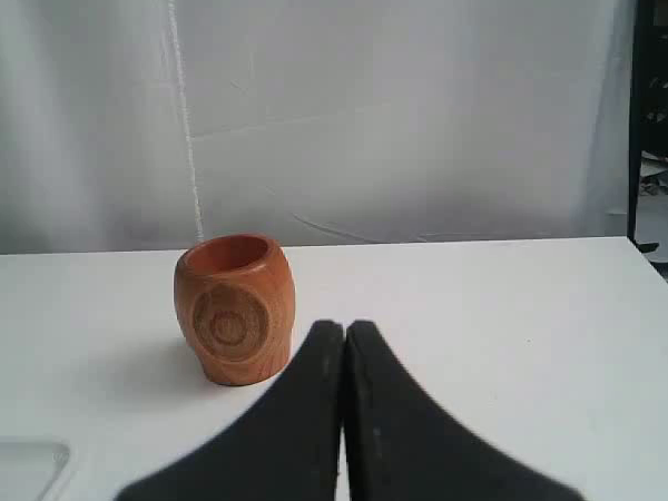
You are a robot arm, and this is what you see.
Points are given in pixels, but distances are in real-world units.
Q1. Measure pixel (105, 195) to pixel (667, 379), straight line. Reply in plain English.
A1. That's roughly 77.1 cm.

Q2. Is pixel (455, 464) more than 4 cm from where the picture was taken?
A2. yes

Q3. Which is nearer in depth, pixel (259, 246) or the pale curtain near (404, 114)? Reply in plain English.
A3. Going with pixel (259, 246).

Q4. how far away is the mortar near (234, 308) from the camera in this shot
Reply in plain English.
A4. The camera is 45.2 cm from the mortar near (234, 308).

